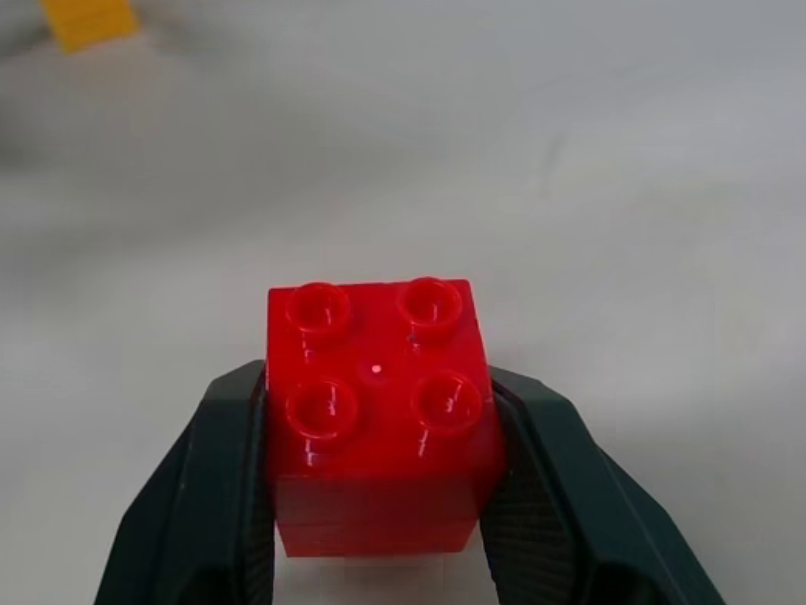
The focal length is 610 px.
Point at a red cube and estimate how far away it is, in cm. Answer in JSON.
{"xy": [375, 412], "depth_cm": 7.7}
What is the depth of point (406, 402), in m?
0.077
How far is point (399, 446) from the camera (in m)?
0.074
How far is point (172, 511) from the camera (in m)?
0.063
